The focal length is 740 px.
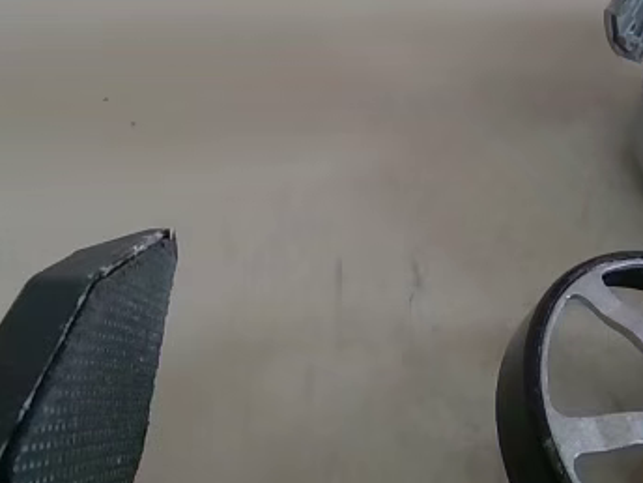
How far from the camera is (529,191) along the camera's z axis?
22.4 centimetres

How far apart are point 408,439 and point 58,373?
0.12 metres

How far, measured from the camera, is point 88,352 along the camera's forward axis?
0.07 meters

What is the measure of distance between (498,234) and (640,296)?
4.3 centimetres

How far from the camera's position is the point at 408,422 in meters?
0.17

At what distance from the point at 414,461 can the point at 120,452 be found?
0.10 m

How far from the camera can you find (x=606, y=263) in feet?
0.53

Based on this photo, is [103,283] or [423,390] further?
[423,390]

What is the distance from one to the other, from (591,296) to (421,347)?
4.8 centimetres

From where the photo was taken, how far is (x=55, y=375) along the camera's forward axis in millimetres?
67

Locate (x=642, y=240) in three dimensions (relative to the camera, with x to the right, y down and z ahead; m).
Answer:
(0.093, 0.000, 0.211)

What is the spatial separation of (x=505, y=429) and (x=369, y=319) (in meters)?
0.06

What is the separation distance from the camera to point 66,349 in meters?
0.07

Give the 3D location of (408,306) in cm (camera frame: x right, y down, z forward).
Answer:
(2.3, 1.7, 19.6)

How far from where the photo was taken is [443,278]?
0.20 m

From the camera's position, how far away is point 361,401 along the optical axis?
0.583ft

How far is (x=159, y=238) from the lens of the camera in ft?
0.33

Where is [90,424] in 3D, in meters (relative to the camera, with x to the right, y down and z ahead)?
(-0.022, 0.018, 0.074)
